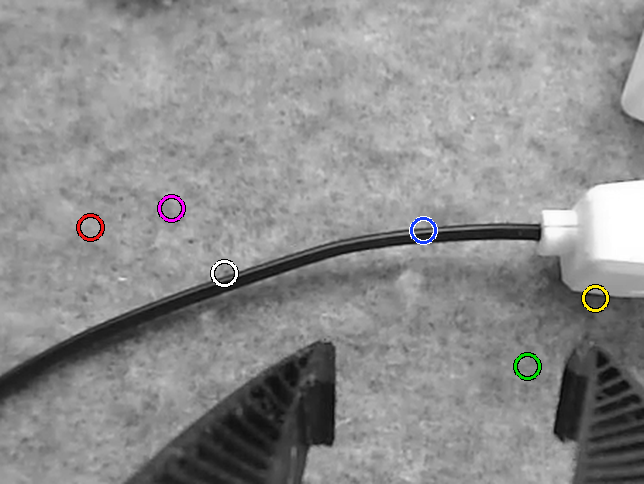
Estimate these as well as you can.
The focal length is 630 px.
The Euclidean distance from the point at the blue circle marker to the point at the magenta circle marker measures 6.1 cm.
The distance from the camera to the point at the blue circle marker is 14.3 cm.
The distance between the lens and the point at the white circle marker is 15.2 cm.
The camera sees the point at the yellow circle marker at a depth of 14.7 cm.
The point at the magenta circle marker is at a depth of 15.6 cm.
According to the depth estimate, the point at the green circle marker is 14.4 cm from the camera.
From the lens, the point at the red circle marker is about 15.6 cm away.
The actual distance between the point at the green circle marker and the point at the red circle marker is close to 10.7 cm.
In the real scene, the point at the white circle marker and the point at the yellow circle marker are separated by 8.8 cm, point to point.
